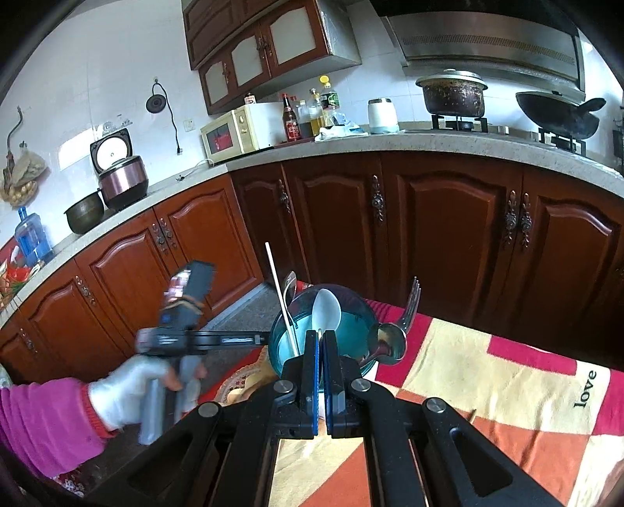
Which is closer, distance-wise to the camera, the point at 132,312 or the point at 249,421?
the point at 249,421

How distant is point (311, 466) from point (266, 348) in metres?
0.230

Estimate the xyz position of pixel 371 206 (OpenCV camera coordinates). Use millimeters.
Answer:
(182, -222, 725)

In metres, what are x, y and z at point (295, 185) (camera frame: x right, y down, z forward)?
(-0.071, -0.350, 0.872)

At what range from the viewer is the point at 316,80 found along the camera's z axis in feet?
3.464

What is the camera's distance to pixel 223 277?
1.230 m

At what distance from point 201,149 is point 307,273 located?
1.195 m

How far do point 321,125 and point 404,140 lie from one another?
0.568 m

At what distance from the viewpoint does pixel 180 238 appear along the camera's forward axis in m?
0.984

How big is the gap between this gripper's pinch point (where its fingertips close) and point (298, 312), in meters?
0.159

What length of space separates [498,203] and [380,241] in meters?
0.407

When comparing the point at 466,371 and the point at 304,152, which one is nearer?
the point at 466,371

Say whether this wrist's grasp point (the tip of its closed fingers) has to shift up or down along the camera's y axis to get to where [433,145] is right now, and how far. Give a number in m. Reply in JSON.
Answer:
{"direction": "up", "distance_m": 0.362}

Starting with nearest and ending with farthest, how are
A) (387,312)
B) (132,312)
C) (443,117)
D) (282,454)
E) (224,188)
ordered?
(282,454)
(387,312)
(443,117)
(132,312)
(224,188)

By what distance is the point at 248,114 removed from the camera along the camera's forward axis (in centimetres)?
103.9

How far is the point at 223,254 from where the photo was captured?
3.919ft

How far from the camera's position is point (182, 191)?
932 millimetres

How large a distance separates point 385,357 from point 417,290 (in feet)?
0.186

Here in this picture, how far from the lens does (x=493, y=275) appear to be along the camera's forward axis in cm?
56.3

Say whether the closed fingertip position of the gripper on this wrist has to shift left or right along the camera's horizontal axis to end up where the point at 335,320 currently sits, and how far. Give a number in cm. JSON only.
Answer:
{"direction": "right", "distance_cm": 2.1}

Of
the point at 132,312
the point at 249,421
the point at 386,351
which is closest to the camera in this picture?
the point at 249,421

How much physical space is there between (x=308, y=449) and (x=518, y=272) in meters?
0.675

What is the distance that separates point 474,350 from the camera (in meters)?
0.262

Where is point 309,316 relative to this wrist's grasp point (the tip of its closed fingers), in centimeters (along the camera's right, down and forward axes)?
(-0.7, 1.1, 16.2)

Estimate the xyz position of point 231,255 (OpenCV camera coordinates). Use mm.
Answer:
(-445, -117, 1230)

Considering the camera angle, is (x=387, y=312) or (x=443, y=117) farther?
(x=443, y=117)

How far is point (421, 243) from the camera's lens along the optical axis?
683mm
